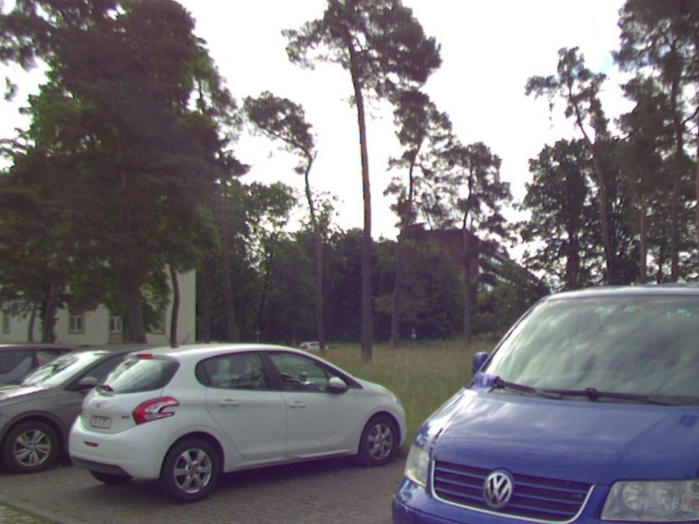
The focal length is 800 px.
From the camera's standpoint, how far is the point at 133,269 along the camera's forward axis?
26.5m

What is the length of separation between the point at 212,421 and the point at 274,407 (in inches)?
29.6

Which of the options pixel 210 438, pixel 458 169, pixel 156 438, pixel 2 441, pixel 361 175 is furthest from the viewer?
pixel 458 169

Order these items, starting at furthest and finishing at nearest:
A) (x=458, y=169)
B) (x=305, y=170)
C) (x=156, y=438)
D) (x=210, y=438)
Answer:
(x=458, y=169)
(x=305, y=170)
(x=210, y=438)
(x=156, y=438)

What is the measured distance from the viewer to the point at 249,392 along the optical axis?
8.25 m

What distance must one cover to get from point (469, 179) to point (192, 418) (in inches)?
2217

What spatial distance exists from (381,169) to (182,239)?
3249cm

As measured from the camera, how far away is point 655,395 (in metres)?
3.77

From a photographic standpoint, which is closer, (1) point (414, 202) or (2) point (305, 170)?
(2) point (305, 170)

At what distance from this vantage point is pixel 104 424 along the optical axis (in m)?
7.94

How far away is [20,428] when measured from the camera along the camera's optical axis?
9.52m

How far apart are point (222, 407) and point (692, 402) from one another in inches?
205

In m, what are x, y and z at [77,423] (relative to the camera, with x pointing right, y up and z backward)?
(-2.75, -1.61, -8.35)

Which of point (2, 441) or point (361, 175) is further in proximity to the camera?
point (361, 175)

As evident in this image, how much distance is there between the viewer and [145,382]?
781 centimetres

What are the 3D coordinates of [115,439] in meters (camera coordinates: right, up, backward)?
(-2.19, -1.63, -7.67)

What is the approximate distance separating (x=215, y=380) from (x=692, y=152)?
1654 inches

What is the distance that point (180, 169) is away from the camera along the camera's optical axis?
1071 inches

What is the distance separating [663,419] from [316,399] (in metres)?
5.58

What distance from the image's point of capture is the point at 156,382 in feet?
26.0

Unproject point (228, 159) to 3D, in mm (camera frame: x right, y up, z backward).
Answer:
(-4358, 3602, -30223)

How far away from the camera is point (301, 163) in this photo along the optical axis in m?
60.0

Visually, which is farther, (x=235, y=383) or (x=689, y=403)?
(x=235, y=383)
